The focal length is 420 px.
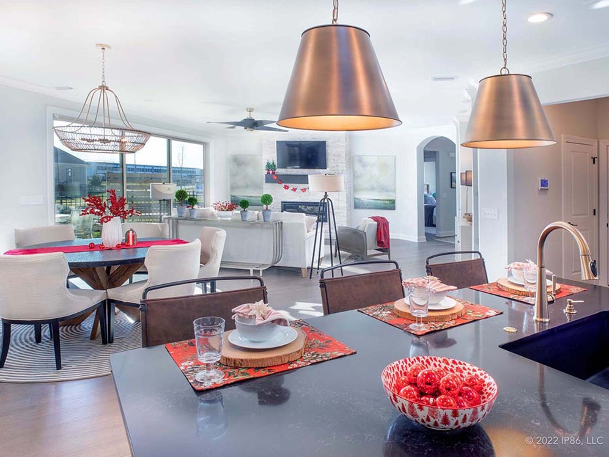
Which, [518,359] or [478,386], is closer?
[478,386]

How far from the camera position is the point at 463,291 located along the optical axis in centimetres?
204

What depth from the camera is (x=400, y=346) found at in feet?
4.39

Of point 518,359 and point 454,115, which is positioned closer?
point 518,359

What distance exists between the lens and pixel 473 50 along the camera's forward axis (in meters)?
4.14

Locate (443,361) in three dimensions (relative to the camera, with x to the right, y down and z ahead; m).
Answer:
(0.35, 0.34, 1.08)

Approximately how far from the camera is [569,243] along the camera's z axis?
5.03 m

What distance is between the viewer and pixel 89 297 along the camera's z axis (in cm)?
325

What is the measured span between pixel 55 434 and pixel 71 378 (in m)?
0.72

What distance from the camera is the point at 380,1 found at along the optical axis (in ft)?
9.90

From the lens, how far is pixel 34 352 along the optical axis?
11.0 feet

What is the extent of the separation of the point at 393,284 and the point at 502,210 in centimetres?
310

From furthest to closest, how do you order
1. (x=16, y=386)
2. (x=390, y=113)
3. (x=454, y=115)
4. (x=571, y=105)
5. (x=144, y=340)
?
(x=454, y=115)
(x=571, y=105)
(x=16, y=386)
(x=144, y=340)
(x=390, y=113)

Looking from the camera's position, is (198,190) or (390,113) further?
(198,190)

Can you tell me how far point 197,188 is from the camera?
969cm

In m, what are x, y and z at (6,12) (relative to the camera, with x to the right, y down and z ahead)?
(-2.29, -1.66, 3.27)

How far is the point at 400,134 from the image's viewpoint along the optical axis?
10.2 m

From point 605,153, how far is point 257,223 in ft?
15.2

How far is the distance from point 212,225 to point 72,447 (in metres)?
4.67

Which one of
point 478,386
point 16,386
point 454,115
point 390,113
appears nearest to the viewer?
point 478,386

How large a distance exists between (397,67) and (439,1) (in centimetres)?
177

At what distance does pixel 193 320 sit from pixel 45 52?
3974 millimetres

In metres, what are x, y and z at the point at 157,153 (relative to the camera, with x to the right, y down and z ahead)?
(-2.95, -1.49, 8.51)
